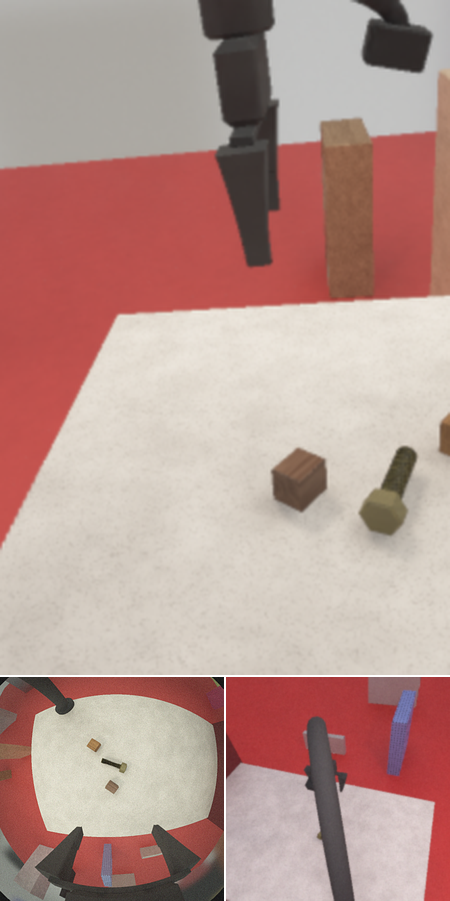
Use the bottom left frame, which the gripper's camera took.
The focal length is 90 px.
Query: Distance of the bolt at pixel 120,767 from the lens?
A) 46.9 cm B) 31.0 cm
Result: B
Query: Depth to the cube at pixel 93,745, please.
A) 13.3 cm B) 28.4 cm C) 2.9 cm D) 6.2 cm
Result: B
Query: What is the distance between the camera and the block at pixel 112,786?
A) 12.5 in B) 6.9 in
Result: A
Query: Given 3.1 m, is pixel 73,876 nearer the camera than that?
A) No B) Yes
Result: B
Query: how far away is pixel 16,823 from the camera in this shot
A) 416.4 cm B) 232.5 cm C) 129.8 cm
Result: C
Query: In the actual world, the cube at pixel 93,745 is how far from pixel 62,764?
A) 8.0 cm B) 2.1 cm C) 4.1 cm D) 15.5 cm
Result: D
